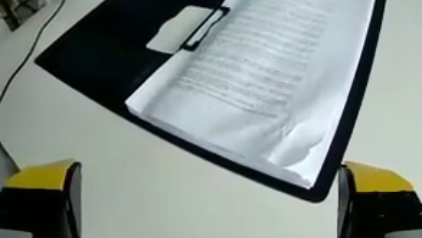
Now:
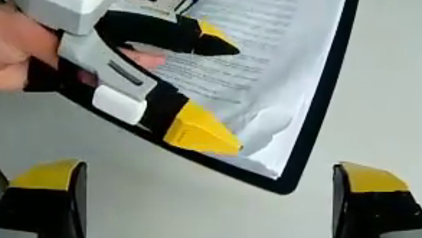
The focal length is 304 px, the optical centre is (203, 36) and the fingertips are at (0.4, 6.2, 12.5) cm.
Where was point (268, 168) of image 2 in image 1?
[303, 178]
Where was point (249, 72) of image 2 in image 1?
[283, 88]
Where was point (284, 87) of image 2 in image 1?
[316, 104]
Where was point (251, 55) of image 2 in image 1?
[284, 72]
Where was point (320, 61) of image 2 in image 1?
[348, 80]
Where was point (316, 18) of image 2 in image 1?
[343, 39]
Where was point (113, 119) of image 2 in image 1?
[143, 123]
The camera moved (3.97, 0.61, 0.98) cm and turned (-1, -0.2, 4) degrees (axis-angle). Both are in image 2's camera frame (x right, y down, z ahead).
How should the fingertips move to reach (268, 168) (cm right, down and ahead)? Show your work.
Match in image 1: (303, 178)
Lens distortion: too large to triangulate
Depth ~ 20.7 cm
Right of the camera ~ 4.8 cm
Down from the camera ~ 9.7 cm
Offset = (right, down, depth) - fingertips = (4.8, 9.7, 20.7) - (0.4, 6.2, 12.5) = (4.4, 3.5, 8.2) cm
Between the fingers? no
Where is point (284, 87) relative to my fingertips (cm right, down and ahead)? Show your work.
Match in image 1: (316, 104)
Lens distortion: too large to triangulate
Depth ~ 25.6 cm
Right of the camera ~ 7.0 cm
Down from the camera ~ 4.4 cm
Offset = (right, down, depth) - fingertips = (7.0, 4.4, 25.6) - (0.4, 6.2, 12.5) = (6.6, -1.8, 13.1) cm
Between the fingers? no
